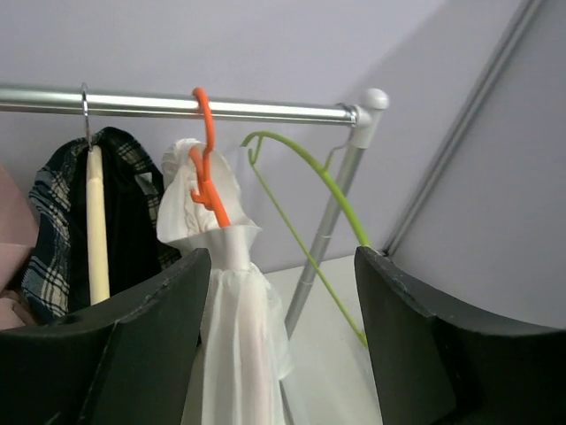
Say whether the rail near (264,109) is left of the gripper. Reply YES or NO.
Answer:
YES
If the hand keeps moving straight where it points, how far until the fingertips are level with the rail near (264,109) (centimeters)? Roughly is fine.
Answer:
20 centimeters
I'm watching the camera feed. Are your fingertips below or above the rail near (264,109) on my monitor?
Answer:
below
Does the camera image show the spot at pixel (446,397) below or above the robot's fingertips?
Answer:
below
